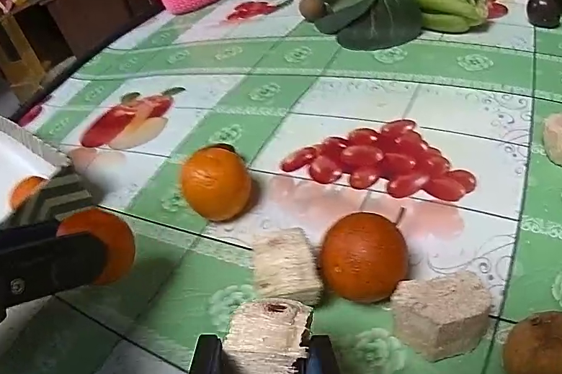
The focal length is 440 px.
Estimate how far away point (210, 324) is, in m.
0.175
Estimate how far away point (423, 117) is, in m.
0.219
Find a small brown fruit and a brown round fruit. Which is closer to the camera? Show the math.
Small brown fruit: pixel (545, 348), depth ~ 10.4 cm
Brown round fruit: pixel (365, 250), depth ~ 14.2 cm
Depths: 10.4 < 14.2
Answer: small brown fruit
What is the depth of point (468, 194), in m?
0.177
